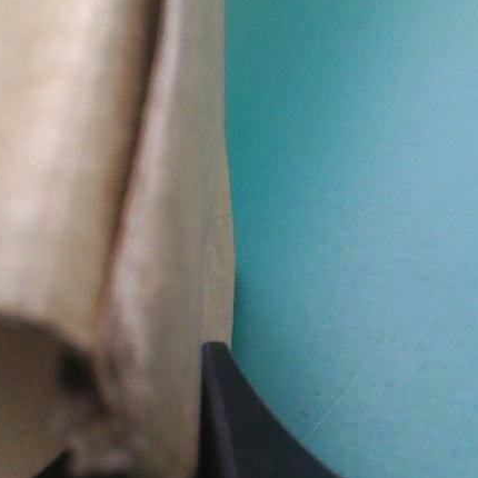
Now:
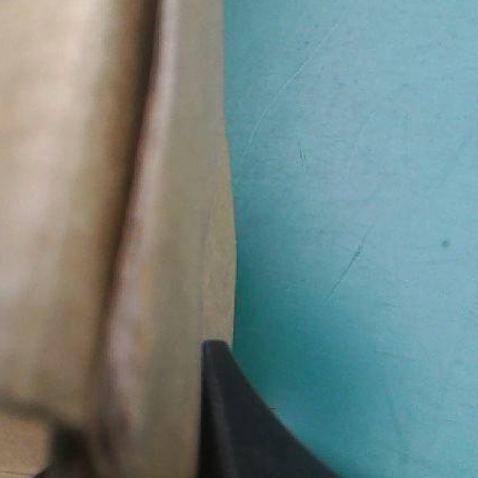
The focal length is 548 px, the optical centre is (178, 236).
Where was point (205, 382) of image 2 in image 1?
on the gripper
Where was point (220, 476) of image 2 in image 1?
on the gripper
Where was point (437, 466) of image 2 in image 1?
out of view
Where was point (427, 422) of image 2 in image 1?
out of view
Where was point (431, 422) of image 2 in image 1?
out of view
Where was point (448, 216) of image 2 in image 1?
out of view
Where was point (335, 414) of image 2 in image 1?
out of view
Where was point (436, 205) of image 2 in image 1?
out of view
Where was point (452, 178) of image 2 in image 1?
out of view
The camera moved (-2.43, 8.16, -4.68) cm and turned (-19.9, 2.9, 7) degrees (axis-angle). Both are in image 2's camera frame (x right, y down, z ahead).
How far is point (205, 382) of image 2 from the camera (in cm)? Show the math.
Same point in image 1: it moves with the camera, so can't triangulate
Depth by eye ≈ 9.8 cm
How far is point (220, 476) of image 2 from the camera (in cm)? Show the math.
Same point in image 1: it moves with the camera, so can't triangulate
Depth by eye ≈ 7.4 cm
